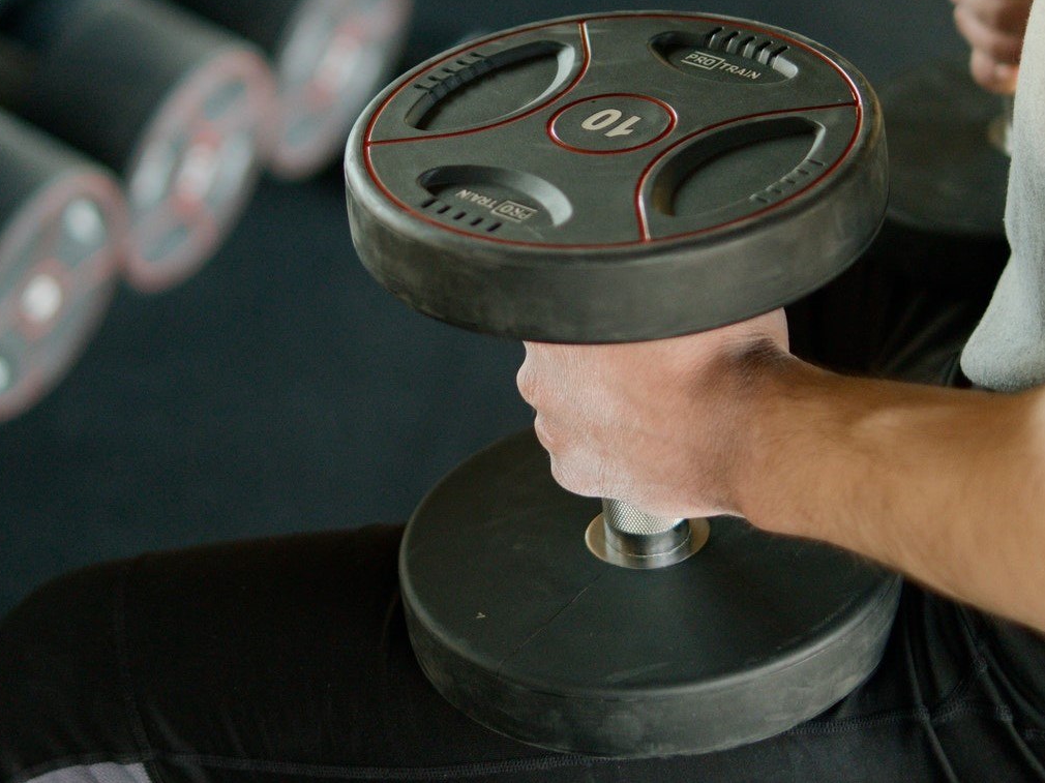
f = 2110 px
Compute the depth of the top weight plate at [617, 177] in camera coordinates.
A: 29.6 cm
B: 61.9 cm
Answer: B: 61.9 cm
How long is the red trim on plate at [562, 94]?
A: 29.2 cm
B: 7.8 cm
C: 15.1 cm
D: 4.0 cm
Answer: C: 15.1 cm
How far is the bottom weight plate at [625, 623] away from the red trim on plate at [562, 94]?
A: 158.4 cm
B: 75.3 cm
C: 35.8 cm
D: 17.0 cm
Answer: D: 17.0 cm
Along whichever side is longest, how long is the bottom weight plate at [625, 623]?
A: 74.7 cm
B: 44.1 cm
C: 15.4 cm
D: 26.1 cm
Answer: C: 15.4 cm
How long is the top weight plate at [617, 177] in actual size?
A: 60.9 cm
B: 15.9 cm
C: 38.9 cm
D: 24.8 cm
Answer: B: 15.9 cm
